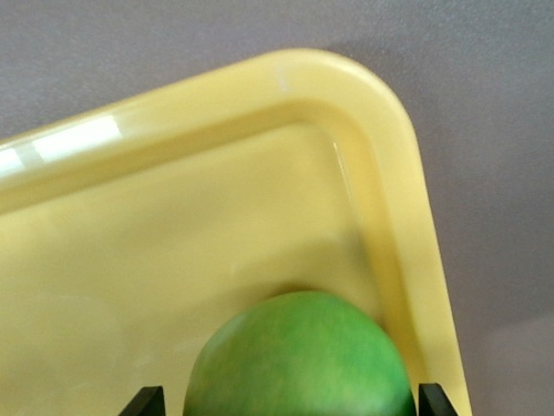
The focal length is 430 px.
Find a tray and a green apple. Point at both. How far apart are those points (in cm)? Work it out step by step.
Tray: pixel (132, 223), depth ≈ 16.9 cm
Green apple: pixel (299, 412), depth ≈ 12.4 cm
Difference in the image plane ≈ 8.8 cm
Depth difference = 16.9 - 12.4 = 4.5 cm
Distance = √(difference in the image plane² + depth difference²) = √(8.8² + 4.5²) = 9.9 cm
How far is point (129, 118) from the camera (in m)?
0.129
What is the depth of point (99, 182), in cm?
16.0
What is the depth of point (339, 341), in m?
0.137
